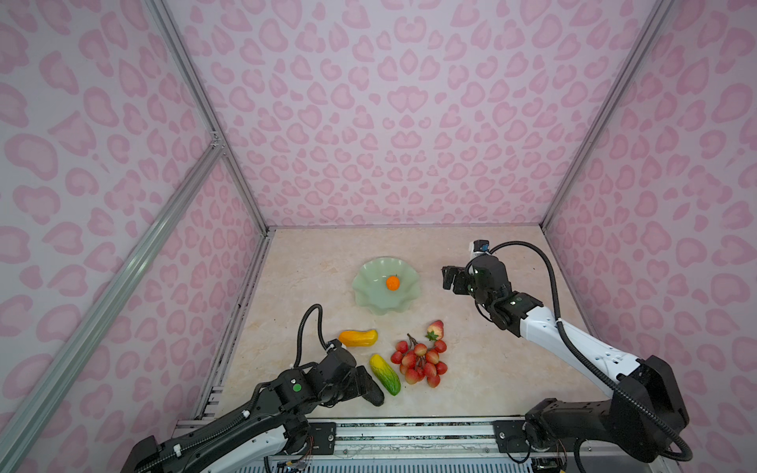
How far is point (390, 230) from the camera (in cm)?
123.0
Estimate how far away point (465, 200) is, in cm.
117.8
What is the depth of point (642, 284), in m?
0.820
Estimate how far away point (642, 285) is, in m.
0.816
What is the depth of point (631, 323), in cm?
85.1
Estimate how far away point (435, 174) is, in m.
1.086
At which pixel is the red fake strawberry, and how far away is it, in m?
(435, 330), 0.890 m
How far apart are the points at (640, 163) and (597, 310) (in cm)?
47.2
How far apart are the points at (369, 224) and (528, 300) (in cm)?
78.3
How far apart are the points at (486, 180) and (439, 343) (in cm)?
62.6
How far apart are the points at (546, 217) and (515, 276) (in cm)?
33.4
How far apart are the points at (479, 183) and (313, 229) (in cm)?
69.2
